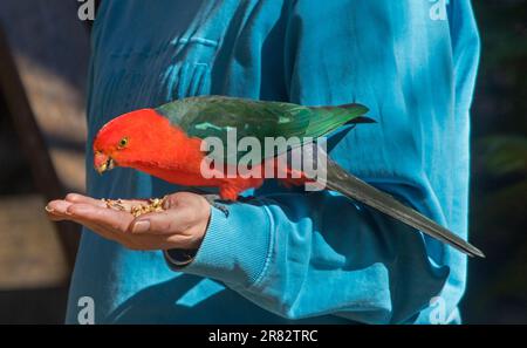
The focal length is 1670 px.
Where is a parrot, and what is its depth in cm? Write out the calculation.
Pixel: (258, 120)
Edges: (107, 123), (483, 253)
Span in pixels = √((483 - 107)² + (253 - 123)²) = 398 px
Physical span ≈ 40.0 cm
Distance from the camera = focal length · physical span / span in pixels = 1670 · 40.0 / 398 = 167.8 cm
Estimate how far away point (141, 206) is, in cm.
163.2
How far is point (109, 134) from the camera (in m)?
1.654
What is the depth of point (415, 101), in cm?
174.0
